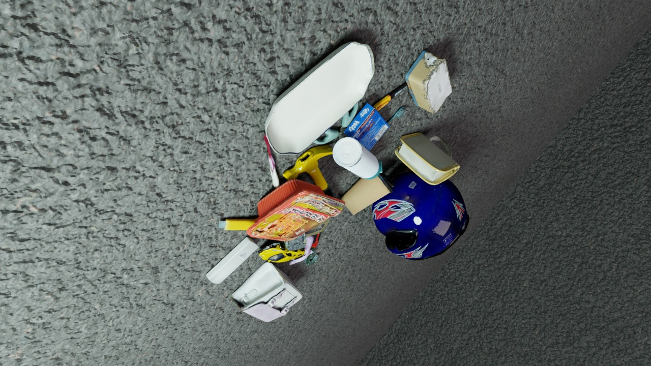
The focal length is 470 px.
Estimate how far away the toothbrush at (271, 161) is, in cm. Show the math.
Opposite edges: (265, 134), (276, 187)
Actual size across the line of sight ≈ 11.1 cm
Size in pixels = √((276 − 265)² + (187 − 134)²) = 54 px
Distance = focal length × actual size / size in pixels = 470 × 11.1 / 54 = 96.6 cm
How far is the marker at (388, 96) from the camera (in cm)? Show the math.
Opposite edges: (375, 108), (406, 84)
Actual size across the line of sight ≈ 9.5 cm
Size in pixels = √((406 − 375)² + (108 − 84)²) = 39 px
Distance = focal length × actual size / size in pixels = 470 × 9.5 / 39 = 114.5 cm
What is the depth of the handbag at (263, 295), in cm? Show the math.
Opposite edges: (246, 313), (285, 274)
Actual size across the line of sight ≈ 15.5 cm
Size in pixels = √((285 − 246)² + (313 − 274)²) = 55 px
Distance = focal length × actual size / size in pixels = 470 × 15.5 / 55 = 132.5 cm
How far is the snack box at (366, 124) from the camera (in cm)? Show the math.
Opposite edges: (371, 105), (347, 136)
Actual size across the line of sight ≈ 9.2 cm
Size in pixels = √((371 − 347)² + (136 − 105)²) = 39 px
Distance = focal length × actual size / size in pixels = 470 × 9.2 / 39 = 110.9 cm
